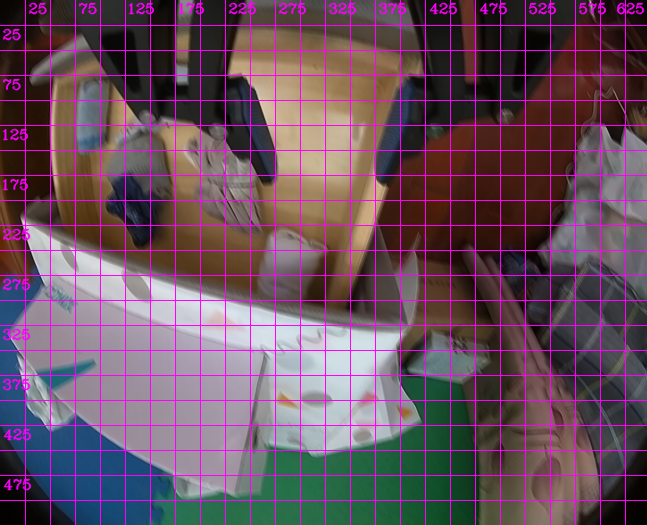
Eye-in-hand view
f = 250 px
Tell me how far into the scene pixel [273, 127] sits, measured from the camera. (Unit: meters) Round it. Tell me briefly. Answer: The photo places pixel [273, 127] at a depth of 0.22m.
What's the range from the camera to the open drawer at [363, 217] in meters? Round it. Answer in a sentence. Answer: The open drawer at [363, 217] has a depth from the camera of 0.19m.
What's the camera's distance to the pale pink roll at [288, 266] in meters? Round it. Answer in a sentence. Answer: The distance from the camera to the pale pink roll at [288, 266] is 0.25m.
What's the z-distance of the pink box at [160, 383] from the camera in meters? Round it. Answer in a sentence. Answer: The estimated depth of the pink box at [160, 383] from the camera is 0.13m.
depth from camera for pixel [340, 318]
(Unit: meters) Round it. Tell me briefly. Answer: Pixel [340, 318] appears at a camera distance of 0.16m.
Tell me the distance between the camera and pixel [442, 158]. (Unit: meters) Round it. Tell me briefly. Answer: From the lens, pixel [442, 158] is about 0.52m away.
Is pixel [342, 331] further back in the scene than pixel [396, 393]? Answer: No
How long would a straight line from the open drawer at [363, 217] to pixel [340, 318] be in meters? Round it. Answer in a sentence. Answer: The 3D distance between the open drawer at [363, 217] and pixel [340, 318] comes to 0.08m.
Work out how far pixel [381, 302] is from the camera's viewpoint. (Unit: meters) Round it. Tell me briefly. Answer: Looking through the camera, pixel [381, 302] is about 0.19m away.
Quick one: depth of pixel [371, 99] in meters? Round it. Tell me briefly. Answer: Pixel [371, 99] has a depth from the camera of 0.20m.
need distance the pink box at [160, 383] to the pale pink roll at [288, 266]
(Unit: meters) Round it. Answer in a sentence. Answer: The vector from the pink box at [160, 383] to the pale pink roll at [288, 266] has a length of 0.16m.
